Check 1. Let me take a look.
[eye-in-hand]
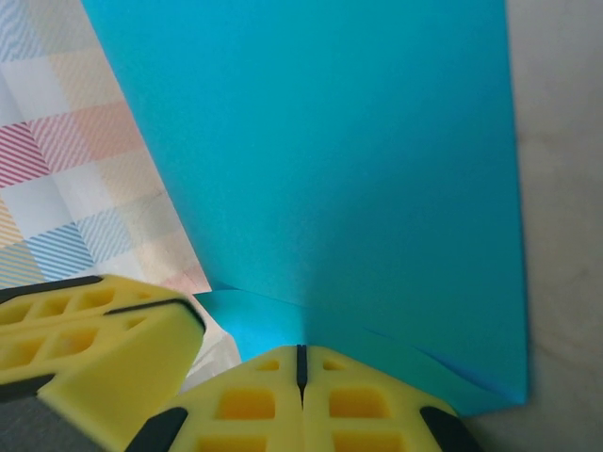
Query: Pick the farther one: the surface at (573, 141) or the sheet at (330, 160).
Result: The sheet at (330, 160)
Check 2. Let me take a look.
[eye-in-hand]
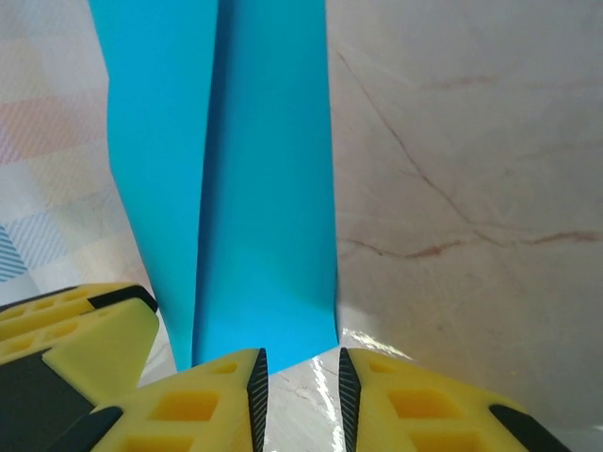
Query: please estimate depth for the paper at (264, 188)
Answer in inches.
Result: 3.8 inches
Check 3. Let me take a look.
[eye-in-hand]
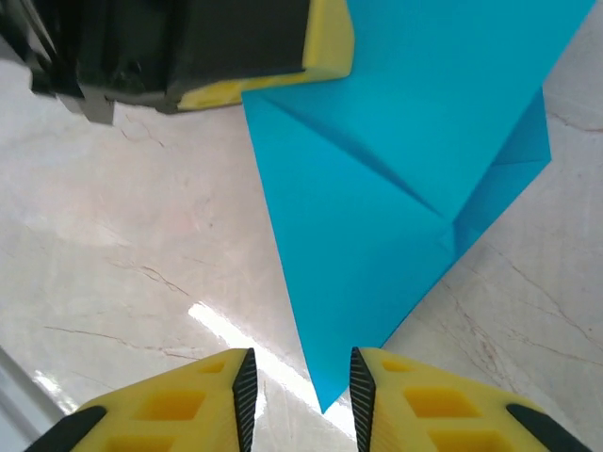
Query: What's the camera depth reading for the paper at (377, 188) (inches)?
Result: 5.1 inches
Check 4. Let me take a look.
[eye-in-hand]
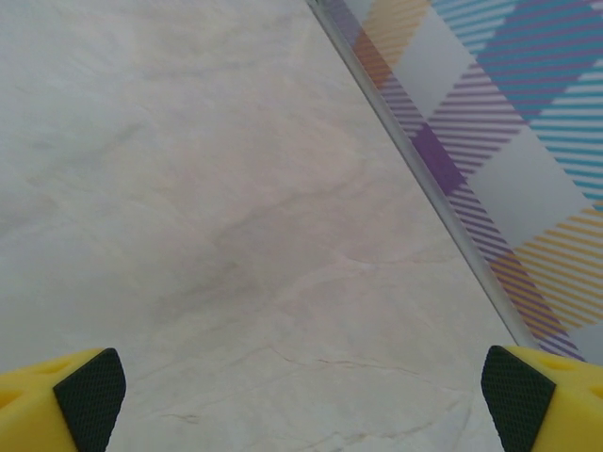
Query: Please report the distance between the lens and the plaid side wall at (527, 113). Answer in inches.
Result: 13.4 inches
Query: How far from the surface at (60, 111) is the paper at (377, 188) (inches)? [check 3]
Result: 8.4 inches
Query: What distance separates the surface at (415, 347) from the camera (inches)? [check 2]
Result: 3.4 inches
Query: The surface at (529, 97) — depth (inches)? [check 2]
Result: 2.0 inches
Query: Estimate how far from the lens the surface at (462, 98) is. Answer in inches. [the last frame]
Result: 15.6 inches
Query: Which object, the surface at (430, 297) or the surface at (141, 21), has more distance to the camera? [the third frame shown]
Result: The surface at (430, 297)
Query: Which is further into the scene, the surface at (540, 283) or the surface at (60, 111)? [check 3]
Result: The surface at (60, 111)
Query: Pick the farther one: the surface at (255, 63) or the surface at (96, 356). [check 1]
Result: The surface at (96, 356)
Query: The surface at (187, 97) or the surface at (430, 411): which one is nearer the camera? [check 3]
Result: The surface at (430, 411)
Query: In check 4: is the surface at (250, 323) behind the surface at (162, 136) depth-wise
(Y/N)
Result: N
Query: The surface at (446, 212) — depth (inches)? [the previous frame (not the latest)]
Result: 5.0 inches
